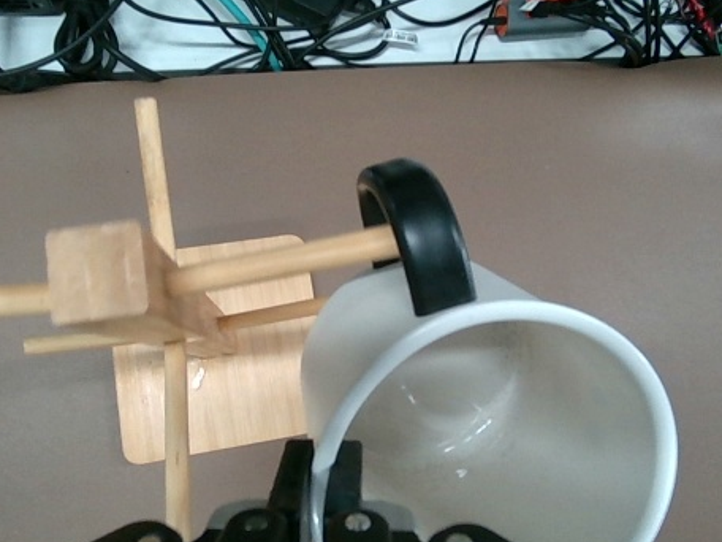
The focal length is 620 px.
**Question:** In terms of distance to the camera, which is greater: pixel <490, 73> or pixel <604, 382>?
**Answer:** pixel <490, 73>

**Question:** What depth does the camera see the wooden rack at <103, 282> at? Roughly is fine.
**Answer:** 159 millimeters

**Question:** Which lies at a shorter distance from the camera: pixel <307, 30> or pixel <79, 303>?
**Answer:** pixel <79, 303>

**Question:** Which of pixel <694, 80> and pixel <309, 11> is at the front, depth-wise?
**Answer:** pixel <309, 11>

